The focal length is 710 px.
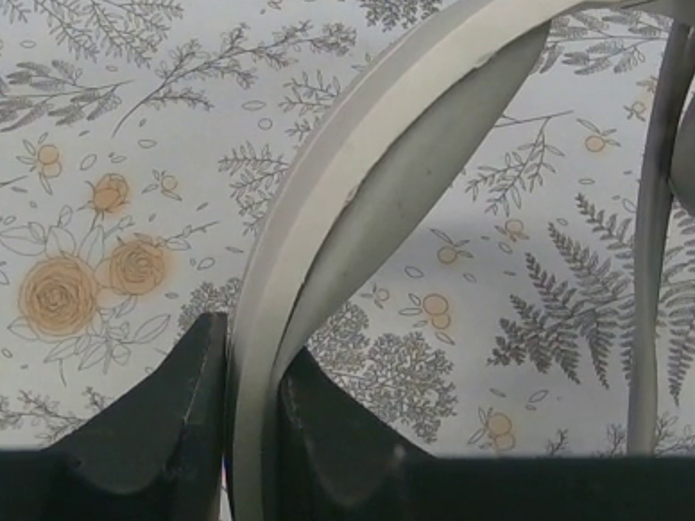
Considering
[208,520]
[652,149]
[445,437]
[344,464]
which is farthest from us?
[445,437]

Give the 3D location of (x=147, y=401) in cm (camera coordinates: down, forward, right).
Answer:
(1.9, 9.4, -2.7)

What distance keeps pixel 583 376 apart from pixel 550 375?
14 mm

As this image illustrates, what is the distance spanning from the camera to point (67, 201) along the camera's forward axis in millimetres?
332

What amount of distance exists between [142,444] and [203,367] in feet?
0.10

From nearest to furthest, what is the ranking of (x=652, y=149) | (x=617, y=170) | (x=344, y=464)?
(x=344, y=464) → (x=652, y=149) → (x=617, y=170)

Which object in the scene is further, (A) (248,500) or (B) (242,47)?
(B) (242,47)

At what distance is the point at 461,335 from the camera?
33.2 cm

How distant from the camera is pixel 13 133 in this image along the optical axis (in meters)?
0.34

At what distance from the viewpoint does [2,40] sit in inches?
13.48

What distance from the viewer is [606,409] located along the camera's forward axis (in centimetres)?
33.1

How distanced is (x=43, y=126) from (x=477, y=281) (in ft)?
0.74

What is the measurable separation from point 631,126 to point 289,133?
0.532ft

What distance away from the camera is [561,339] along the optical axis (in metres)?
0.34

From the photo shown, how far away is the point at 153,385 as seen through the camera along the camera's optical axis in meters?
0.10

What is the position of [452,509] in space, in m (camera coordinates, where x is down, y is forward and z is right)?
(0.011, 0.033, 0.005)

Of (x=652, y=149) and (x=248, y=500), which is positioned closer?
(x=248, y=500)

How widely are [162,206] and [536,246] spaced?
7.00 inches

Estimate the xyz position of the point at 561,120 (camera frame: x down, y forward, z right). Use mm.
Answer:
(-67, 350, 101)

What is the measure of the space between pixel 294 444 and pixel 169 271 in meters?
0.26

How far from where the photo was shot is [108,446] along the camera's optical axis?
0.254 feet

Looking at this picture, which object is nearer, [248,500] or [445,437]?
[248,500]

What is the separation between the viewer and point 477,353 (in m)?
0.33
